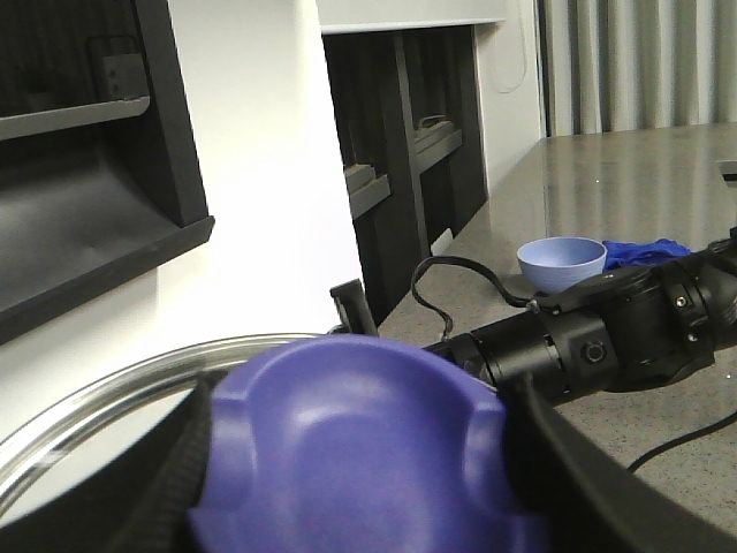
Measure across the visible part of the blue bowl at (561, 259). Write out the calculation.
Physical size ≈ 13.9 cm
Edge pixels: (522, 271), (605, 255)
Size in the image = sqrt((605 - 522)^2 + (271 - 255)^2) = 85 px
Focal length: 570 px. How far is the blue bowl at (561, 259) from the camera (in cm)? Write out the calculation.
Depth = focal length * physical size / size in the image = 570 * 13.9 / 85 = 93.2 cm
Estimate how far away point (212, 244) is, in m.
0.608
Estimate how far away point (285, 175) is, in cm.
73.2
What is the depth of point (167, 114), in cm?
44.9
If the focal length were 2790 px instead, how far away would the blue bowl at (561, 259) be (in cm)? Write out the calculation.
Depth = focal length * physical size / size in the image = 2790 * 13.9 / 85 = 456.2 cm
